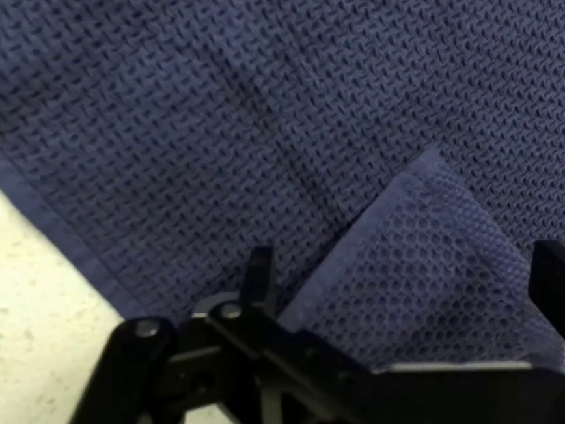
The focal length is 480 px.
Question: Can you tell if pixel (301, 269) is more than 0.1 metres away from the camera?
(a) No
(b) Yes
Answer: (b)

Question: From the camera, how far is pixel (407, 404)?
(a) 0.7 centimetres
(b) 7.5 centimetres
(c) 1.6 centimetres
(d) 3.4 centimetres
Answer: (b)

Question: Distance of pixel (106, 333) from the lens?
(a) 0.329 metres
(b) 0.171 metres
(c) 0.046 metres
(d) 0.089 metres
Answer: (b)

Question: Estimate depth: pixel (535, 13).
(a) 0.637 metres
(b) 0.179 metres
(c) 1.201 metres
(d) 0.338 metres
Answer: (b)

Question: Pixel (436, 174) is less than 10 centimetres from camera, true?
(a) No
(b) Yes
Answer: (a)

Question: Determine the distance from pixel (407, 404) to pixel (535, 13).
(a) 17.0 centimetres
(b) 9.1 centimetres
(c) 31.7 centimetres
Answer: (a)

